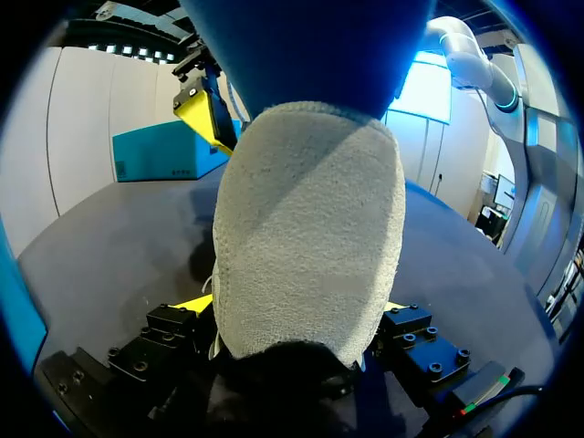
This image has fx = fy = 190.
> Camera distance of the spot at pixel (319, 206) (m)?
0.048 m
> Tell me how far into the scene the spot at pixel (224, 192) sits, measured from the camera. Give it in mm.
53 mm
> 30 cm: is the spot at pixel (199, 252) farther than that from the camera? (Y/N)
N
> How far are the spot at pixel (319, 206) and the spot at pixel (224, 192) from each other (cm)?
2.7 cm
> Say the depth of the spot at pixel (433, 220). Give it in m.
0.298 m
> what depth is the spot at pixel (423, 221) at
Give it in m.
0.290 m
